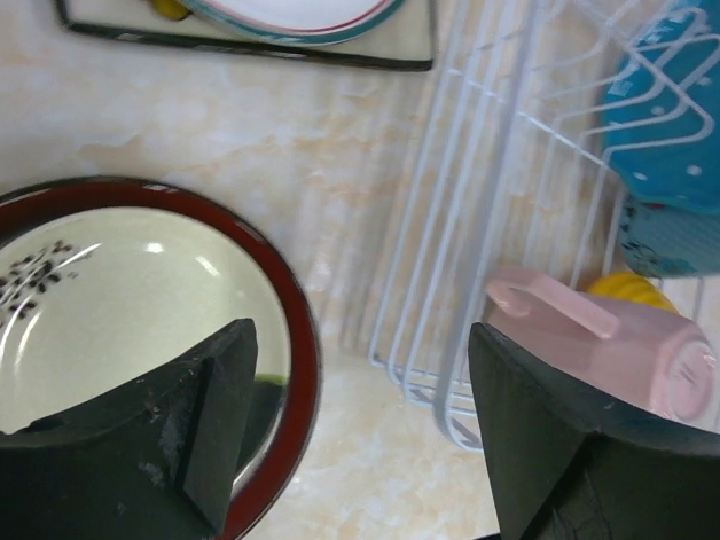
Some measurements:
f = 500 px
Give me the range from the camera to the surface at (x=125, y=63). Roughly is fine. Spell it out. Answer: ten inches
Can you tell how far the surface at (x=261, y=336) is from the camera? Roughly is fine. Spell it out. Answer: ten inches
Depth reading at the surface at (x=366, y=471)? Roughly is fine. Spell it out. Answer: thirteen inches
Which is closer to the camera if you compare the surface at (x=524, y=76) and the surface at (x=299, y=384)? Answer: the surface at (x=299, y=384)
